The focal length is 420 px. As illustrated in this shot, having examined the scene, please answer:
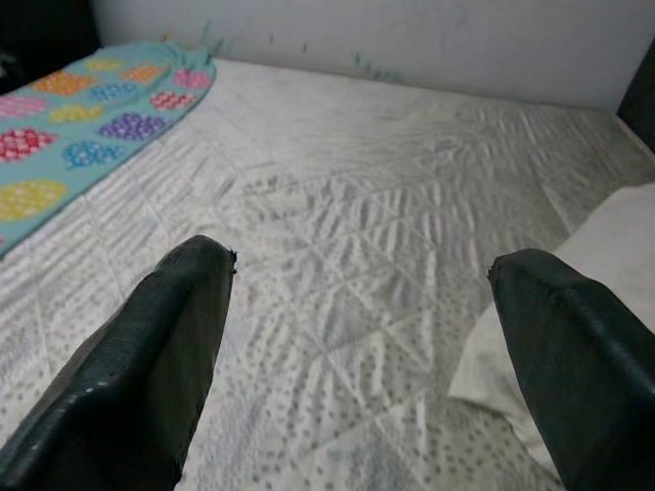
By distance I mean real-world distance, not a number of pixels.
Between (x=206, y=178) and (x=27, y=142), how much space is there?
1.385 feet

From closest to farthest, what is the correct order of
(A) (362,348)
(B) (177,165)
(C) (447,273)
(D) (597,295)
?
(D) (597,295) < (A) (362,348) < (C) (447,273) < (B) (177,165)

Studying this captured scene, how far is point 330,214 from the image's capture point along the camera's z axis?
78.2 centimetres

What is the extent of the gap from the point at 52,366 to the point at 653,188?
0.952 meters

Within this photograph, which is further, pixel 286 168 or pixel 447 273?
pixel 286 168

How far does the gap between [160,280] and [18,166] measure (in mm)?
977

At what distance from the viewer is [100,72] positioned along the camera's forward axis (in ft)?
4.114

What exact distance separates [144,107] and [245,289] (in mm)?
731

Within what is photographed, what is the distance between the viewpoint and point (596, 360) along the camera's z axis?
0.065 m

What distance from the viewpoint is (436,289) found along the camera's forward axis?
0.647 metres

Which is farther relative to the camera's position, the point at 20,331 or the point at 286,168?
the point at 286,168

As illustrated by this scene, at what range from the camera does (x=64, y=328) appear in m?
0.540

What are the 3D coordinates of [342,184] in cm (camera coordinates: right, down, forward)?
(3.5, -12.1, 86.9)

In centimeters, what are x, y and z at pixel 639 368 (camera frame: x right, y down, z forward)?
(4.5, 1.8, 6.0)

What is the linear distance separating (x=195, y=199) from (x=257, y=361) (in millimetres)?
385

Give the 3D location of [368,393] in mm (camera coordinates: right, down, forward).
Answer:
(52, 179, 497)

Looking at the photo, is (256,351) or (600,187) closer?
(256,351)

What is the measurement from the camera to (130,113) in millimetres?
1064

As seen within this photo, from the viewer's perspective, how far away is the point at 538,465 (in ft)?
1.460

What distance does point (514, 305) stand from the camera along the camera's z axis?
0.093 meters

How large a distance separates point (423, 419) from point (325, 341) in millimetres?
153

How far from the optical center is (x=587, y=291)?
0.073m

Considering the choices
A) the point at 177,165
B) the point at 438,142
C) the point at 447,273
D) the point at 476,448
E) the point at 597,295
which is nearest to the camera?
the point at 597,295
